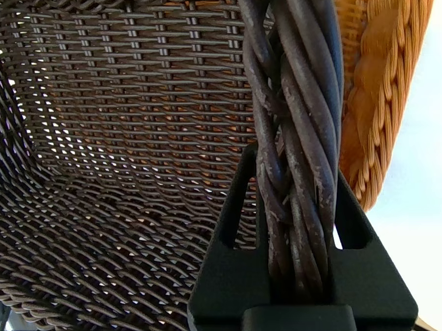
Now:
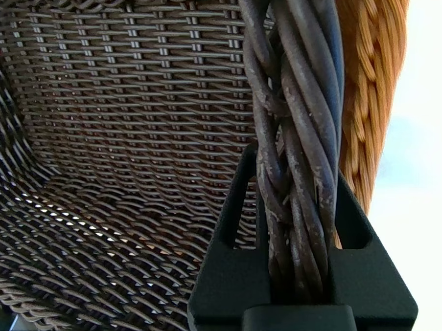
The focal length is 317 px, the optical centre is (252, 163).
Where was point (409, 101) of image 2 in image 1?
[432, 55]
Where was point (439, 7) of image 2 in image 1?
out of view
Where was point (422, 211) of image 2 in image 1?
[437, 164]
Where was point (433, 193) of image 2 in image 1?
out of view
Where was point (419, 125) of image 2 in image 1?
[441, 77]
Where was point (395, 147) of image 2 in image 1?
[416, 100]
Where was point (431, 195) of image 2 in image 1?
out of view
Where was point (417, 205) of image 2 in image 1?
[434, 158]
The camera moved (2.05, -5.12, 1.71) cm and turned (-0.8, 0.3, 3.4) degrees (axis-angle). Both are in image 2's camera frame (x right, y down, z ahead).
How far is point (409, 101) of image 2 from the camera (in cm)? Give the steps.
Same point in image 1: (432, 55)
Lens distortion: small
Without the rotation = (432, 55) rotated by (0.8, -0.3, -3.4) degrees = (424, 40)
Parallax in y = 40 - 101 = -61 px
Pixels from centre = 40 - 163 = -123 px
Depth = (focal length * move down - pixels from centre * move ahead) / parallax = (317 * (-5.12) - (-123) * 1.71) / (-61) = (-1623.04 - (-210.33)) / (-61) = -1412.71 / (-61) = 23.2 cm
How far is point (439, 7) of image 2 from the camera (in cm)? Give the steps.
Same point in image 1: out of view, so can't triangulate
Depth ≈ 19.6 cm
